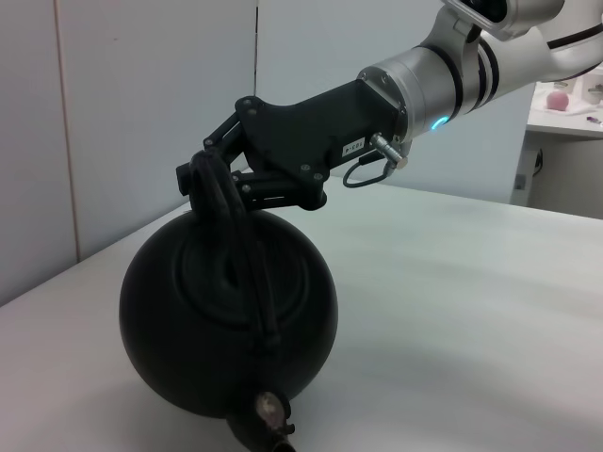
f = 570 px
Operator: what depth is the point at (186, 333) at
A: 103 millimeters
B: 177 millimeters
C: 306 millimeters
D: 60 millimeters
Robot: C
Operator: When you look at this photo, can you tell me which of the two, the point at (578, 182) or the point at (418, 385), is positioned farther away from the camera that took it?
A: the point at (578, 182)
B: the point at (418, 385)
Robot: A
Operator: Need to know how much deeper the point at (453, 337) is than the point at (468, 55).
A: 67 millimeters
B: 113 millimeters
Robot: B
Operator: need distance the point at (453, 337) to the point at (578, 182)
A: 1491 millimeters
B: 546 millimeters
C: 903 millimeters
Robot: A
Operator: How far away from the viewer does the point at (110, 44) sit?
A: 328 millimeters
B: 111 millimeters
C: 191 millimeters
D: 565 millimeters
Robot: D
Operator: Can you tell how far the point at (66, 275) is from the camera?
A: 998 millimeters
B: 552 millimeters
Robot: B
